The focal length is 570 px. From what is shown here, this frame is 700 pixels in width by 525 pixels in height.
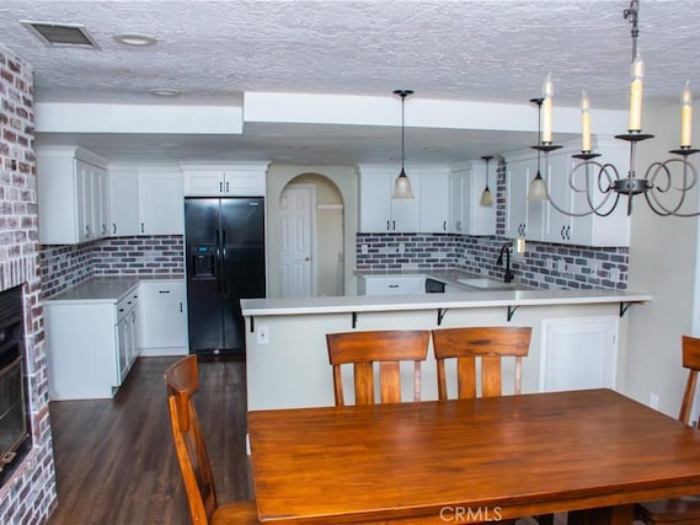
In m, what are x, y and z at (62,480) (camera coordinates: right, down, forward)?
(-1.73, 1.31, 3.45)

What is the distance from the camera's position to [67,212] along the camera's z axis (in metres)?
4.91

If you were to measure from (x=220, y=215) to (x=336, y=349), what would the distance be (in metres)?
4.03

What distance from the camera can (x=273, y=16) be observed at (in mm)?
2117

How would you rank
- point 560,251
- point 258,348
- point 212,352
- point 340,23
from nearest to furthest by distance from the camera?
point 340,23 → point 258,348 → point 560,251 → point 212,352

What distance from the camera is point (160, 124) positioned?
3978 mm

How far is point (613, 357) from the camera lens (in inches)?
165

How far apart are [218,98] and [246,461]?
2.36 m

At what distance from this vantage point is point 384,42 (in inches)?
95.0

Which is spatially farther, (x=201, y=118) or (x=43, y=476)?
(x=201, y=118)

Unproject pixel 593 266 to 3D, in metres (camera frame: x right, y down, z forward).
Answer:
(1.96, 0.03, 4.51)

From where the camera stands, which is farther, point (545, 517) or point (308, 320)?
point (308, 320)

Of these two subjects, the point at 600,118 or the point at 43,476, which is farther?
the point at 600,118

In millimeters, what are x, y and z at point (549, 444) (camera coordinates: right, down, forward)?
(723, 660, 2035)

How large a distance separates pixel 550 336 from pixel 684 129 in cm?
251

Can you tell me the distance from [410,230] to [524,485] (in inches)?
206

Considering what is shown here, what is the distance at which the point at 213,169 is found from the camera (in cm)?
634

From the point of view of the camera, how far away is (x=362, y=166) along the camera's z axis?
6737mm

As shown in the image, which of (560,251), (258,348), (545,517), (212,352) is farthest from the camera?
(212,352)

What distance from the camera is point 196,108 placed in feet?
13.1

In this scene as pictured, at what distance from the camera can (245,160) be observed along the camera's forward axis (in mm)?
6155

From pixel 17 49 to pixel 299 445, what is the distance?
2159 mm

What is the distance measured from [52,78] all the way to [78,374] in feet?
9.14
